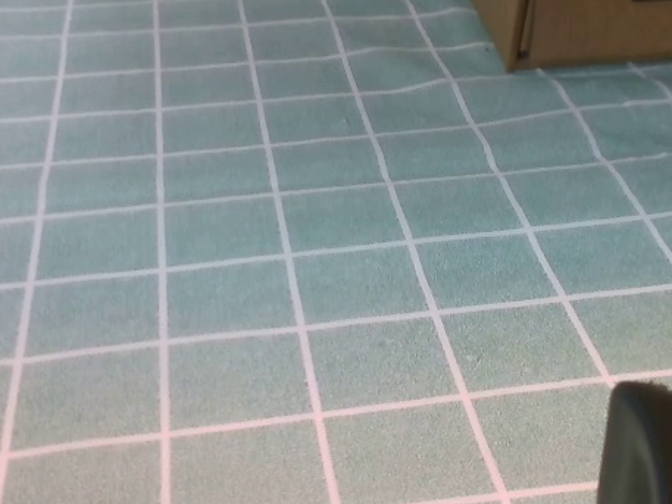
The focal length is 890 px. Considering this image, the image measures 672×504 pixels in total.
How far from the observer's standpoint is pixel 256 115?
43.9 cm

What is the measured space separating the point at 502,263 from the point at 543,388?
0.211 feet

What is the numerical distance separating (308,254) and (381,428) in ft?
0.300

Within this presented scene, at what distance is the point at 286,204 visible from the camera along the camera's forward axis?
382 mm

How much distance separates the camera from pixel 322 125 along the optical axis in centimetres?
43.0

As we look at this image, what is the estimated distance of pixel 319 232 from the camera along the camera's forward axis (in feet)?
1.205

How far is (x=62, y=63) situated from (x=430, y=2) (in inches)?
8.37

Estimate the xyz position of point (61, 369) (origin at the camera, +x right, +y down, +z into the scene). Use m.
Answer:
(-0.095, 0.041, 0.313)

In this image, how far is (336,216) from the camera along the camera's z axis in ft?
1.229

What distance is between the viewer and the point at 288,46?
1.619 ft

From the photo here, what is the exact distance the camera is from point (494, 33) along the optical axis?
486 mm

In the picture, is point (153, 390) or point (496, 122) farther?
point (496, 122)

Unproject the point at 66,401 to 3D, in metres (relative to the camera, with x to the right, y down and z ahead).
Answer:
(-0.090, 0.050, 0.301)

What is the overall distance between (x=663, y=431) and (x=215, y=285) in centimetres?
25.7

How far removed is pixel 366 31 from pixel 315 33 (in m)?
0.029

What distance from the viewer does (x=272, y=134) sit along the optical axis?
0.426m

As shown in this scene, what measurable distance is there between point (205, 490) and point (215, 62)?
0.273m

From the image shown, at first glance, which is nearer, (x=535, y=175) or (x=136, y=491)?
(x=136, y=491)

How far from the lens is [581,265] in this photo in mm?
346

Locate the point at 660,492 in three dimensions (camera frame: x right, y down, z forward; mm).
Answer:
(32, 24, 89)

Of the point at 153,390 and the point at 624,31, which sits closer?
the point at 153,390
